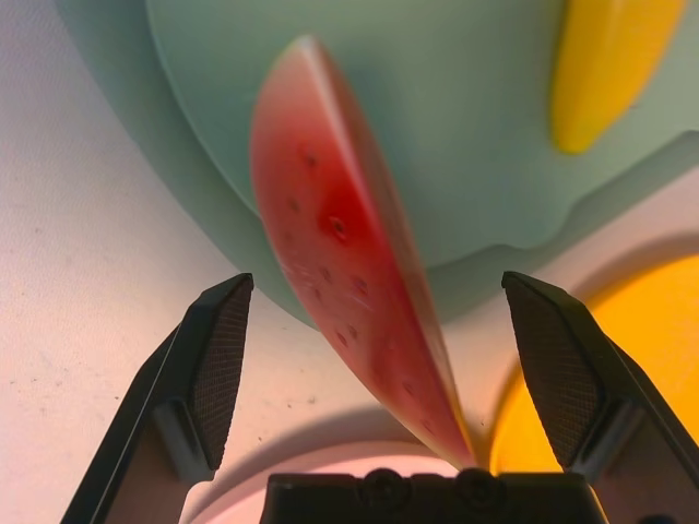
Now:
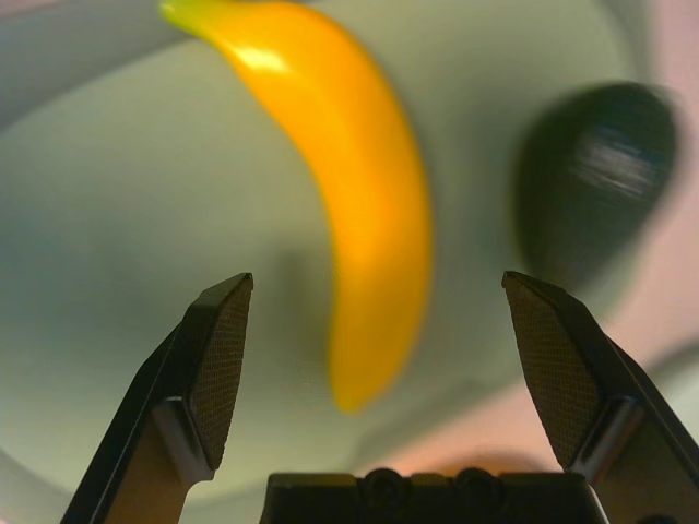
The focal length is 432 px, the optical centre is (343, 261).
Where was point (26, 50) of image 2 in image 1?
out of view
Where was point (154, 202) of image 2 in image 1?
out of view
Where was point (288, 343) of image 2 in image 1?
[508, 103]
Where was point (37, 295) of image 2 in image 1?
[264, 50]
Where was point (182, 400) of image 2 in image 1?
on the gripper
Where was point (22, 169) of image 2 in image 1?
out of view
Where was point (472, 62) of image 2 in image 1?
out of view
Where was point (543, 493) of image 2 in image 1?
on the gripper
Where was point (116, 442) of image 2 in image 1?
on the gripper
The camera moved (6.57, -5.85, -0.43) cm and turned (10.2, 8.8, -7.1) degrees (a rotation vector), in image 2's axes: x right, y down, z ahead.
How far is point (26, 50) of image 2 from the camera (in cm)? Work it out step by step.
Same point in image 1: out of view, so can't triangulate
Estimated depth ≈ 12.8 cm
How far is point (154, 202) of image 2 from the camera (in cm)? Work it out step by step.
Same point in image 1: out of view, so can't triangulate
Estimated depth ≈ 15.1 cm
